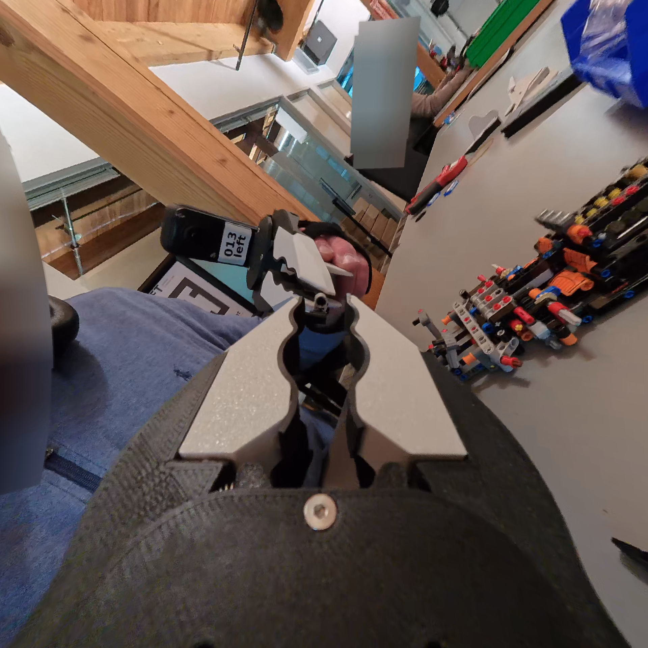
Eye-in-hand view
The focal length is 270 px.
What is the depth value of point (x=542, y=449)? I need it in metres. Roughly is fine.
0.16 metres
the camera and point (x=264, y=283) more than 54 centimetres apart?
no
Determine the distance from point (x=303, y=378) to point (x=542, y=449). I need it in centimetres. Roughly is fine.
39 centimetres
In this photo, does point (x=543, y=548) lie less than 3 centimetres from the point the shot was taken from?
no
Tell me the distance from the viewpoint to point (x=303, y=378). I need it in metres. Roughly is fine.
0.51 metres
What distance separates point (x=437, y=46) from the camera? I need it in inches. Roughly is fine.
190 inches
